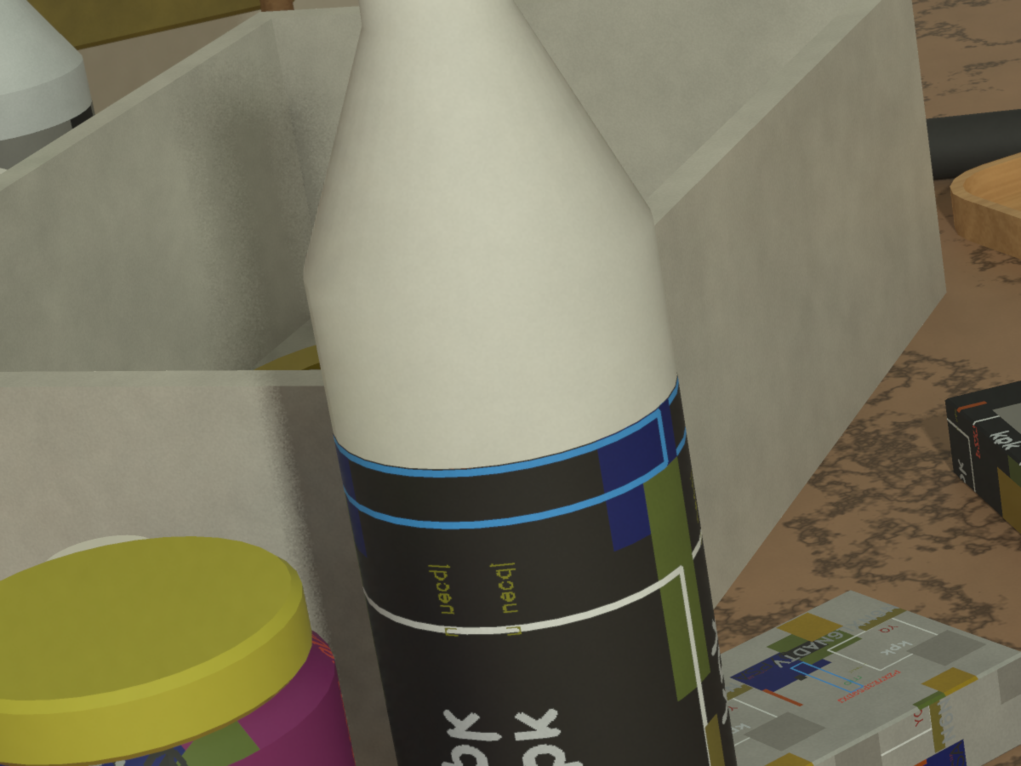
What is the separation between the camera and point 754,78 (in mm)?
1122

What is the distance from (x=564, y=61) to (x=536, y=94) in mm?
511

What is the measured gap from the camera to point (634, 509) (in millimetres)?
657

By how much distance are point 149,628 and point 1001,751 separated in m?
0.27

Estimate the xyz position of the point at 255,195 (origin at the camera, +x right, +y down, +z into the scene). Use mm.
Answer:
(-96, -71, 1177)

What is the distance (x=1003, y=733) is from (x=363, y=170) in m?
0.26

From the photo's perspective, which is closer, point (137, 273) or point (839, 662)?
point (839, 662)

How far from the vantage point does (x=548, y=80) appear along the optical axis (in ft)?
2.12

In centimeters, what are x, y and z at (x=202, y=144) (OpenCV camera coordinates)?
(-11.3, -8.7, 114.1)

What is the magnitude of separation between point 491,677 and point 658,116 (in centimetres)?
50.9

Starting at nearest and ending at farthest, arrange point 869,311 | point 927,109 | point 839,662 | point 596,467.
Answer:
point 596,467 < point 839,662 < point 869,311 < point 927,109

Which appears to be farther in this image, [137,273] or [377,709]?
[137,273]

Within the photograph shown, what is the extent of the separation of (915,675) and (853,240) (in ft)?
0.88

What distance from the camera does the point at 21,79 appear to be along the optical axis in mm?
1156

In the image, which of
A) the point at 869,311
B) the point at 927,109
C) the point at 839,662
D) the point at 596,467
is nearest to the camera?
the point at 596,467

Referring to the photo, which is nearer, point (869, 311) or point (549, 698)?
point (549, 698)

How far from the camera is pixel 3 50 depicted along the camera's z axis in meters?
1.16

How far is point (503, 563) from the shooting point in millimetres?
652

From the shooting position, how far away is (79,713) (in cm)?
60.1

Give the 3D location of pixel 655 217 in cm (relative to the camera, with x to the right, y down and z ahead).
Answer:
(4.1, -4.7, 88.1)

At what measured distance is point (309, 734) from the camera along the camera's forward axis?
2.049 ft

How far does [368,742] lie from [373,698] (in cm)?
1.4

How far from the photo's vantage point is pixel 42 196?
1044 mm
